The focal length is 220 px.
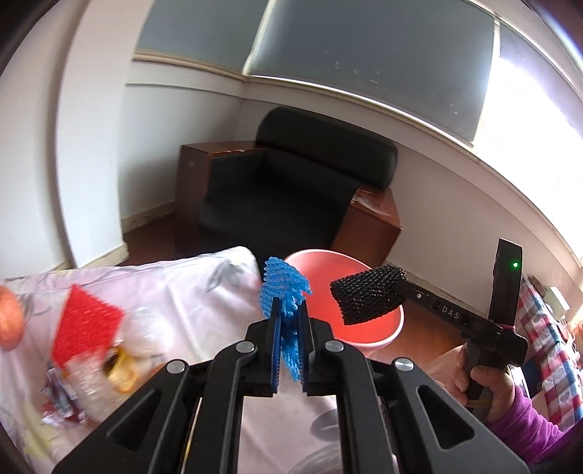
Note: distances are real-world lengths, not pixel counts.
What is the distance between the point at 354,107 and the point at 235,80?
0.81m

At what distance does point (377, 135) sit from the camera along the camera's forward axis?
1097 millimetres

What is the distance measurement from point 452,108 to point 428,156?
1.193 feet

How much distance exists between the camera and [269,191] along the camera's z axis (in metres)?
1.11

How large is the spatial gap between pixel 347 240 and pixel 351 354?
64.6 cm

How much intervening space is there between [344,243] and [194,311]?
1.742ft

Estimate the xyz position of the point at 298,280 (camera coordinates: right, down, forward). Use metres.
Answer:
(0.006, 0.021, 0.137)

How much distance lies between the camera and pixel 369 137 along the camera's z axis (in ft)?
3.50

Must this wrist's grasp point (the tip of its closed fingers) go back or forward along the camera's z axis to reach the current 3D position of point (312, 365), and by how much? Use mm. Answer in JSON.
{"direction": "back", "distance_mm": 56}

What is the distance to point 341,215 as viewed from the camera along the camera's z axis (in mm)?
1095

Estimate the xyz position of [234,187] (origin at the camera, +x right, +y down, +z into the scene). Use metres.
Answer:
(-0.263, -0.288, 1.027)

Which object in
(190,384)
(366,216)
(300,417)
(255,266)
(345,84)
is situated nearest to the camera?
(190,384)

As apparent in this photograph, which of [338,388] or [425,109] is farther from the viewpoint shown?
[425,109]

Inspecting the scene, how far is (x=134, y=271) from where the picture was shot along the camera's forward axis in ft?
0.92

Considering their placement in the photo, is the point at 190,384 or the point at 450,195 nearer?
the point at 190,384

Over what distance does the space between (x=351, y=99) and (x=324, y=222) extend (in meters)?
0.78

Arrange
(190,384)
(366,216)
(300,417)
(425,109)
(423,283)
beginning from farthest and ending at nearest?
(423,283) → (425,109) → (366,216) → (300,417) → (190,384)

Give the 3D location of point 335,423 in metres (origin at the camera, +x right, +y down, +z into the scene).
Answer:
(0.052, 0.199, 0.192)

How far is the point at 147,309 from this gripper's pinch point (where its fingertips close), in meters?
0.17

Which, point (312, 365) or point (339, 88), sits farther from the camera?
point (339, 88)

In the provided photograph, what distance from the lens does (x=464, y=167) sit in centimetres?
95.1

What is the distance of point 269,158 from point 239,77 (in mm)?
713

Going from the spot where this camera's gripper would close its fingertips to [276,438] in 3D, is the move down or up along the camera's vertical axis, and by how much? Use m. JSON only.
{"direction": "down", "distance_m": 0.165}

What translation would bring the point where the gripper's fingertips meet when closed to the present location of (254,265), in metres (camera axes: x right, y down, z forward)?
(-0.062, -0.002, 0.257)

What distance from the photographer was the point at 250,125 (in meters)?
1.47

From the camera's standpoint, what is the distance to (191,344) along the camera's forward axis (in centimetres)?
24.2

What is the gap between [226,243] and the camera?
32.79 inches
